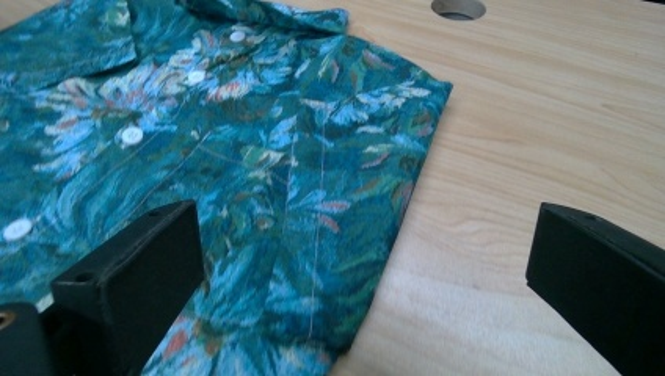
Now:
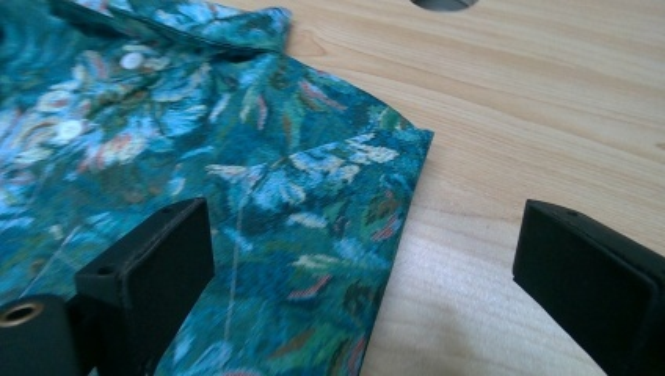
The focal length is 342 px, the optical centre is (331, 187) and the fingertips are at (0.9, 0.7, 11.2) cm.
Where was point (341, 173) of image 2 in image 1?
[393, 102]
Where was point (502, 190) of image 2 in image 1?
[498, 125]
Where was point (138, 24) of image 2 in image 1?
[256, 7]
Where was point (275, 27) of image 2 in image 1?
[341, 20]
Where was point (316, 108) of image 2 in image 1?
[374, 68]
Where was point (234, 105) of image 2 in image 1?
[314, 66]
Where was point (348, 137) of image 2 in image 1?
[397, 83]
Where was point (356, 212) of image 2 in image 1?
[405, 121]
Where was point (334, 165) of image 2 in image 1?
[388, 98]
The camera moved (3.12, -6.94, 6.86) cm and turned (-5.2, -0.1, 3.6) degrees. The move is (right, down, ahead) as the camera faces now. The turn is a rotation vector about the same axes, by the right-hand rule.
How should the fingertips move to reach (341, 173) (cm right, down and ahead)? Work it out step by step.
Same point in image 1: (393, 102)
Lens distortion: small
Corrected for the turn = (393, 102) rotated by (5.2, 0.1, -3.6) degrees = (389, 64)
Disparity in y = 64 - 173 = -109 px
Pixels from centre = 64 - 187 = -123 px
Depth = (focal length · move down - pixels from centre · move ahead) / disparity = (342 · (-6.94) - (-123) · 6.86) / (-109) = (-2373.48 - (-843.78)) / (-109) = -1529.7 / (-109) = 14.0 cm
Right of the camera = (x - centre x) · depth / focal length = (341 - 331) · 14.0 / 342 = 0.4 cm
Down from the camera = (y - centre y) · depth / focal length = (173 - 187) · 14.0 / 342 = -0.6 cm
Offset = (right, down, depth) - fingertips = (0.4, -0.6, 14.0) - (0.9, 0.7, 11.2) = (-0.5, -1.3, 2.8) cm
Between the fingers? no
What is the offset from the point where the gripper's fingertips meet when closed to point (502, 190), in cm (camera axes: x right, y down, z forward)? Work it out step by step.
Same point in image 1: (498, 125)
Lens distortion: small
Corrected for the turn = (498, 125) rotated by (5.2, 0.1, -3.6) degrees = (497, 82)
Disparity in y = 82 - 190 = -108 px
Pixels from centre = 82 - 187 = -105 px
Depth = (focal length · move down - pixels from centre · move ahead) / disparity = (342 · (-6.94) - (-105) · 6.86) / (-108) = (-2373.48 - (-720.3)) / (-108) = -1653.18 / (-108) = 15.3 cm
Right of the camera = (x - centre x) · depth / focal length = (502 - 331) · 15.3 / 342 = 7.7 cm
Down from the camera = (y - centre y) · depth / focal length = (190 - 187) · 15.3 / 342 = 0.1 cm
Offset = (right, down, depth) - fingertips = (7.7, 0.1, 15.3) - (0.9, 0.7, 11.2) = (6.8, -0.6, 4.1) cm
Between the fingers? no
